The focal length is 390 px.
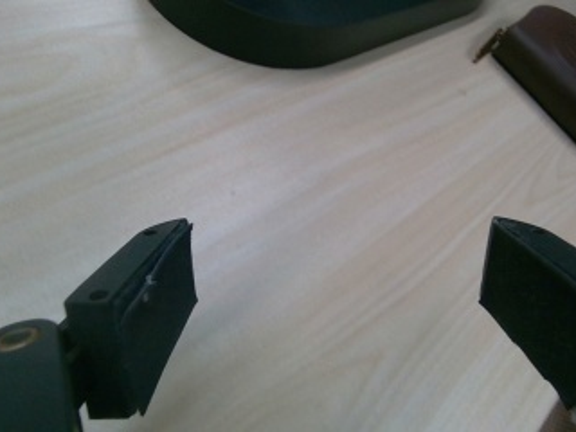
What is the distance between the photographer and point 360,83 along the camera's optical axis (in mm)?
222

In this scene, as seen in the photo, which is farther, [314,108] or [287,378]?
[314,108]

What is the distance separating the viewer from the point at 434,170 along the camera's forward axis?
210mm

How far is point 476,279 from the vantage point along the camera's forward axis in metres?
0.188

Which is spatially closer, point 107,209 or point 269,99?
point 107,209

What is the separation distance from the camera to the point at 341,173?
19.0 centimetres

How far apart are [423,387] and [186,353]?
0.314 ft

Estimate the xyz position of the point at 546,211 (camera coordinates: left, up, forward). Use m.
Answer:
(-0.153, 0.003, 0.225)

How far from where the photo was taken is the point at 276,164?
0.181 m

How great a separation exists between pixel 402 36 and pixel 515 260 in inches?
8.21

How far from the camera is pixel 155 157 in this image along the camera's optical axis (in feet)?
0.539

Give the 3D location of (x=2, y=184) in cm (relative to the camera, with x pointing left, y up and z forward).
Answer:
(10.3, 1.1, 14.2)

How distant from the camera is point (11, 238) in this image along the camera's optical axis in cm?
13.5

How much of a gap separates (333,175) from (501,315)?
0.366 feet

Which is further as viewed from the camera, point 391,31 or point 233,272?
point 391,31

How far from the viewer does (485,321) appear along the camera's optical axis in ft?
0.588

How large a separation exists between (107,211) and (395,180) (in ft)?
0.439
